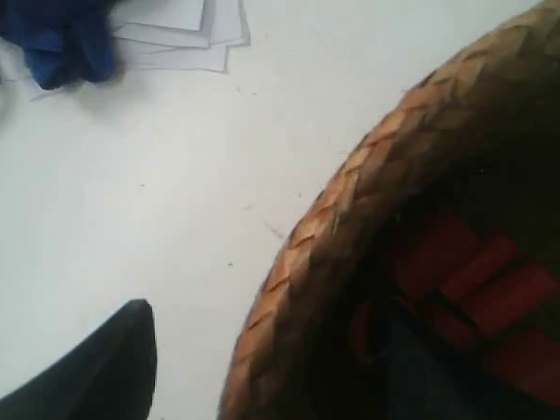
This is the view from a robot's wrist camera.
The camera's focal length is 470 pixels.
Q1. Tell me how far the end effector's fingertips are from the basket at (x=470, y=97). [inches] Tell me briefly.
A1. 2.9 inches, roughly.

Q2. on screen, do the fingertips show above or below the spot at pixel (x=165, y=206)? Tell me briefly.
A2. In the image, the fingertips are below the spot at pixel (x=165, y=206).

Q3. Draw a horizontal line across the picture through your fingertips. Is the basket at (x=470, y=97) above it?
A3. Yes.

